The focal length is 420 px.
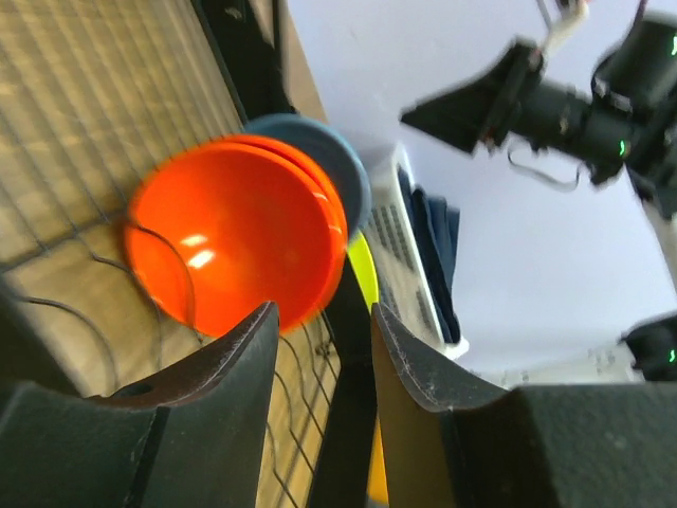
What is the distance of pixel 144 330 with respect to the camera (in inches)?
9.26

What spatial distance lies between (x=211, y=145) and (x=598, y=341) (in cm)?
88.9

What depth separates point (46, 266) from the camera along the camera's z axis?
0.188 meters

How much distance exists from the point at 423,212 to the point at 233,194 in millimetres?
456

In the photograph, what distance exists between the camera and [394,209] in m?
0.563

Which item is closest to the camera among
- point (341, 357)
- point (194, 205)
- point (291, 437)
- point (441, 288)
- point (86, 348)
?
point (86, 348)

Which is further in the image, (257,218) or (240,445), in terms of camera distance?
(257,218)

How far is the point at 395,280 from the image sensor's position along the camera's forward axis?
0.615m

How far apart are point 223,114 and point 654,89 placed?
1.223ft

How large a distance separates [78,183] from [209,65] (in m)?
0.206

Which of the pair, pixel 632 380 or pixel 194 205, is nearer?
pixel 194 205

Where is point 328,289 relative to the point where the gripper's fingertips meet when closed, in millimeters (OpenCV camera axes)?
(-1, -2, 83)

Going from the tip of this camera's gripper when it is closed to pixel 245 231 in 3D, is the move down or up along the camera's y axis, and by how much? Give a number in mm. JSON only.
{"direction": "up", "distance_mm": 35}

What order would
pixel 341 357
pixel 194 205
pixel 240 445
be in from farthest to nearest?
pixel 341 357 > pixel 194 205 > pixel 240 445

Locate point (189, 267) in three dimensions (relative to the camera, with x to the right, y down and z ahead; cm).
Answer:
(-8.7, 0.5, 23.8)

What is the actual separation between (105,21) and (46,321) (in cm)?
19.2

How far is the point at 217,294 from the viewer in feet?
0.796

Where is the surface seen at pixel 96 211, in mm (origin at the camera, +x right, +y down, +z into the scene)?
(-132, -26, 221)

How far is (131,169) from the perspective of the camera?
252 mm

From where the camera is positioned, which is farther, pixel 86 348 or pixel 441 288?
pixel 441 288

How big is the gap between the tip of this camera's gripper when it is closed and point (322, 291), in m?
0.082

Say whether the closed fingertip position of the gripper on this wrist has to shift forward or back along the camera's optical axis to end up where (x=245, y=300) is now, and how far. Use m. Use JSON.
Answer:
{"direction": "forward", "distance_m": 0.093}

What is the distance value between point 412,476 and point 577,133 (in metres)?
0.401

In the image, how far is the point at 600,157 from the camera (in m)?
0.381

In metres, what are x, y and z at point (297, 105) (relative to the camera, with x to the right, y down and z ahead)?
(-0.060, -0.211, 0.568)

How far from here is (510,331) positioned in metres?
0.872

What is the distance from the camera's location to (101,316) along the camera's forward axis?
8.28 inches
